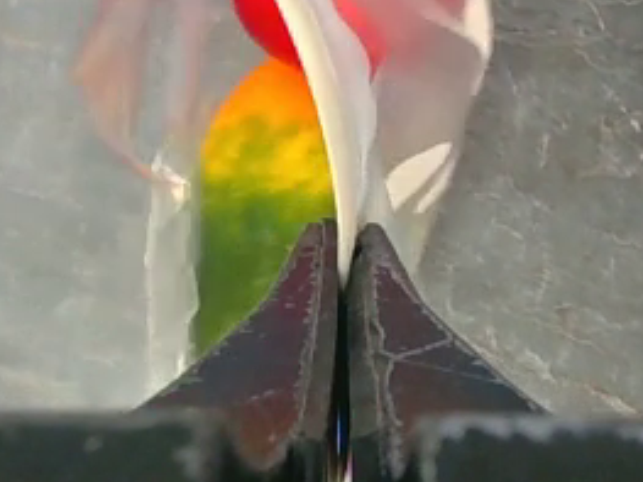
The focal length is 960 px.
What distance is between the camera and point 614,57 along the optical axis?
33.5 centimetres

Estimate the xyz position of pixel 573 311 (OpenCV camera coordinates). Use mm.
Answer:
(91, 25, 346)

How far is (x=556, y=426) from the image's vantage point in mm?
35

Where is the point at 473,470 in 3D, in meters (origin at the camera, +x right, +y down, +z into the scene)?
(0.005, 0.008, 0.035)

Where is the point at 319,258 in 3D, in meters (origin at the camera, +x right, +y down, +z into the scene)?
(0.000, 0.002, 0.126)

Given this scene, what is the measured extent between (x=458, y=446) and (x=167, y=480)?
0.01 metres

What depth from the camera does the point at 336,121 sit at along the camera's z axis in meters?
0.13

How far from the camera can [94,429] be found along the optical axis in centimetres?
3.6

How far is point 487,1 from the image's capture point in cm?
34.4

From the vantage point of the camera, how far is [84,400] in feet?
1.41

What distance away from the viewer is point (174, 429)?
3.7 centimetres

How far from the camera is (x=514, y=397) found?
3.25 inches

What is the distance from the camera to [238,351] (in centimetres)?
9.6
